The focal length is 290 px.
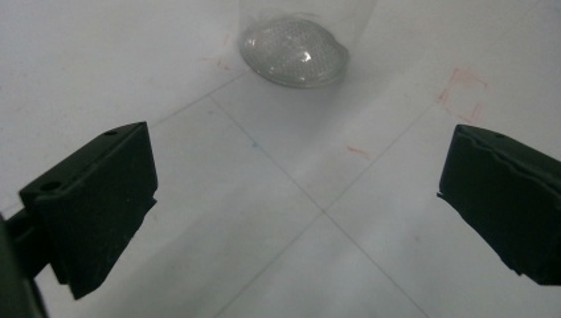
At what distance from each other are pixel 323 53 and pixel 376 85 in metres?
0.042

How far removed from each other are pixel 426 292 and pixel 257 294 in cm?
7.6

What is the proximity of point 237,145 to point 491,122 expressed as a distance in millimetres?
165

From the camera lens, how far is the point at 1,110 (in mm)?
145

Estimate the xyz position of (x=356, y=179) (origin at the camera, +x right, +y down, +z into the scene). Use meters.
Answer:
(0.040, 0.011, 0.152)

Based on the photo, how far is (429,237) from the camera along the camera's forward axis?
142mm

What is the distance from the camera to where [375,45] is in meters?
0.208

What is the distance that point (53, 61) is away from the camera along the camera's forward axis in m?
0.164

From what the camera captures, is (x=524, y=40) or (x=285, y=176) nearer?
(x=285, y=176)

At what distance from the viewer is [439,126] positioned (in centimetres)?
17.8

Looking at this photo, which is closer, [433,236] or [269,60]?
[433,236]

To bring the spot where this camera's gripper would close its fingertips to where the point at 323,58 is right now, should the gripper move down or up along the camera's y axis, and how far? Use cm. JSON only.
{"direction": "up", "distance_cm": 6.3}

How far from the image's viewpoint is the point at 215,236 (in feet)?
0.421

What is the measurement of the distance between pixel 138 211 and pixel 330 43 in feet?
0.572

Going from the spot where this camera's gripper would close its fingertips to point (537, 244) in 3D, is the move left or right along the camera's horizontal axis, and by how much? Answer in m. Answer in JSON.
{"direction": "right", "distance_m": 0.049}

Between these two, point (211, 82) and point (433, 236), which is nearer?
point (433, 236)

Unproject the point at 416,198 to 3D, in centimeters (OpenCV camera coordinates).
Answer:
(7.2, 2.1, 15.2)

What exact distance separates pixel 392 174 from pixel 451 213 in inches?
1.42

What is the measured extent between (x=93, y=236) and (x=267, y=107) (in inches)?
4.74

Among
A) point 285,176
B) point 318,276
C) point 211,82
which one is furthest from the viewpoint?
point 211,82

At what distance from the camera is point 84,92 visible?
157 millimetres

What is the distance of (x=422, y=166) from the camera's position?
0.533ft

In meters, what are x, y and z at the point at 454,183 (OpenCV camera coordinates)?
(0.047, 0.007, 0.077)

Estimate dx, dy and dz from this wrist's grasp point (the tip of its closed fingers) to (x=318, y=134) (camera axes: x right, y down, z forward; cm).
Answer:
(1.7, -0.9, 5.6)

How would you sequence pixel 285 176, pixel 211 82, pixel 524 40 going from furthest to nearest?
pixel 524 40, pixel 211 82, pixel 285 176

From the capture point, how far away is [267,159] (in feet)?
0.496

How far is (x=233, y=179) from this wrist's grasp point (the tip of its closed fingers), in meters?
0.047
